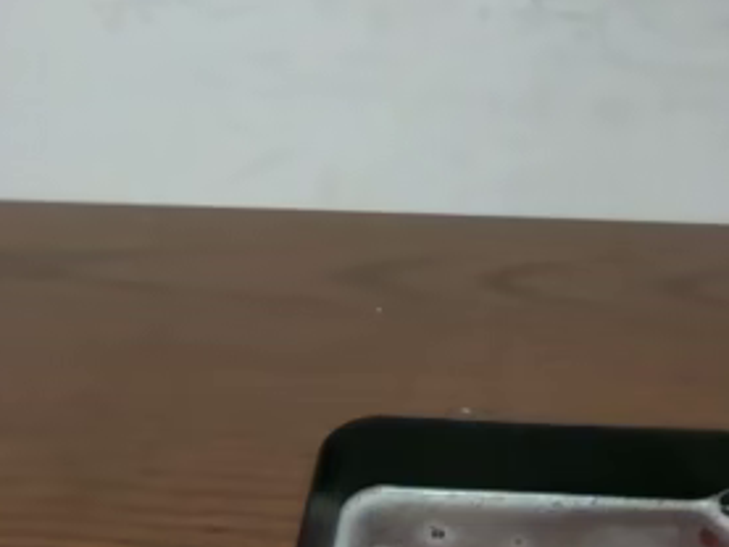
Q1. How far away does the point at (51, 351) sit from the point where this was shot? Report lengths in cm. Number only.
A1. 46.7

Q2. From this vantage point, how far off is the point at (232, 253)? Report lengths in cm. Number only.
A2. 56.7

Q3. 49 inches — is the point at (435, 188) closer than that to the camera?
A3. yes

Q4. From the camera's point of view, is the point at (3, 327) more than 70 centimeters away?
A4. no

